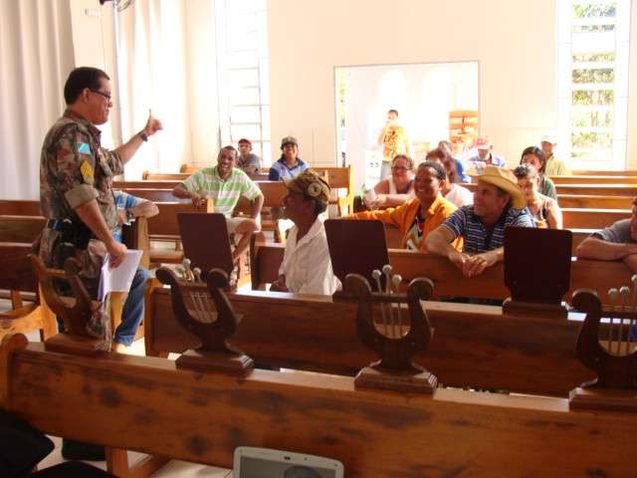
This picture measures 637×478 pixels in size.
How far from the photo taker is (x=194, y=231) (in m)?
2.90

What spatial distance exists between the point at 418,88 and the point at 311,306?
8915 mm

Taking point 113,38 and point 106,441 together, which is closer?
point 106,441

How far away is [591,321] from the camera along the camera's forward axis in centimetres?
125

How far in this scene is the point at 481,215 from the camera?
129 inches

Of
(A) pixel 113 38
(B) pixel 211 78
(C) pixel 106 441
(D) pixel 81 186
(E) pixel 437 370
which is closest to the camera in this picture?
(C) pixel 106 441

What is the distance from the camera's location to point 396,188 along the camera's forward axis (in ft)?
17.0

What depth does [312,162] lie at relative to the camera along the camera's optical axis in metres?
11.6

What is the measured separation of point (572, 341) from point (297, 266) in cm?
132

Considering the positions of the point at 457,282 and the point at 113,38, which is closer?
the point at 457,282

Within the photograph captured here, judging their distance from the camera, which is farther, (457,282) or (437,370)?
(457,282)

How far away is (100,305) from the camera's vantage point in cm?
176

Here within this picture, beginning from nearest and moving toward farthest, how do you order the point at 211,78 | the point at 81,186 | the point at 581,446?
the point at 581,446, the point at 81,186, the point at 211,78

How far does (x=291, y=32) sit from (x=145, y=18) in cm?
227

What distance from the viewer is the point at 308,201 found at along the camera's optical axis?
307 centimetres

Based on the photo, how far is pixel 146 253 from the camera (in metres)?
4.14

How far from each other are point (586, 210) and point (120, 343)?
2.83 meters

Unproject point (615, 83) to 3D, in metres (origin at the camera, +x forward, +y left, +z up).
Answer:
(10.44, -4.34, 2.28)

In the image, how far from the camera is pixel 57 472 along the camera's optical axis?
5.18 ft

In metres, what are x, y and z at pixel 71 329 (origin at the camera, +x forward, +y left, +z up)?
(1.68, 0.58, -0.21)

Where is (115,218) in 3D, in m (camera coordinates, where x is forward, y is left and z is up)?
(2.95, 0.84, 0.08)

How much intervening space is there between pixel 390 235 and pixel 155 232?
6.22 feet

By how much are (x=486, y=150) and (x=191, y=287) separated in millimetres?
8353
